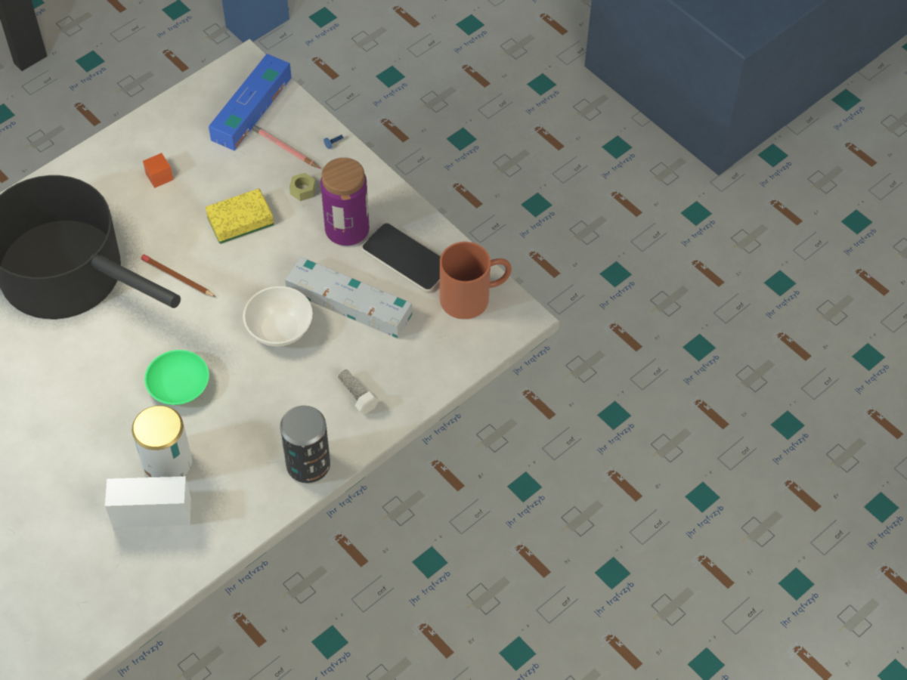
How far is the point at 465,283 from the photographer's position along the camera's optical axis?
2572 mm

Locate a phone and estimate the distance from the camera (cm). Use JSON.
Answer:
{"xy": [404, 257], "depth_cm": 270.9}

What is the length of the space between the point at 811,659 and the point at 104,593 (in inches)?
52.99

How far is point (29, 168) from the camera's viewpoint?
367.2cm

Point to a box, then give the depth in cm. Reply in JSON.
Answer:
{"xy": [250, 102], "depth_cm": 284.2}

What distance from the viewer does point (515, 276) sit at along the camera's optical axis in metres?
3.527

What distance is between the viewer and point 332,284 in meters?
2.647

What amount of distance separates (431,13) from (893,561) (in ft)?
5.399

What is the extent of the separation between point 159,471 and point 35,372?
293 millimetres

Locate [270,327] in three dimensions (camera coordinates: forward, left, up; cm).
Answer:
(263.8, 28.6, 1.9)

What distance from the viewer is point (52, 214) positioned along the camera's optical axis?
107.53 inches

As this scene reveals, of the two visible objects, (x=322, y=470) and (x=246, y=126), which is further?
(x=246, y=126)

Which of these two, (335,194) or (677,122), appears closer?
(335,194)

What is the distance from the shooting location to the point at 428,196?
3639 millimetres

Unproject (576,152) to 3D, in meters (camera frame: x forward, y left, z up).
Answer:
(3.708, -0.269, 0.412)

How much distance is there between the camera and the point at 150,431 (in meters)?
2.414

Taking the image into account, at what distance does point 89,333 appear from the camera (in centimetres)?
263.4

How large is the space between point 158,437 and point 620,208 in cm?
150.5

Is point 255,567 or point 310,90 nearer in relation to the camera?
point 255,567
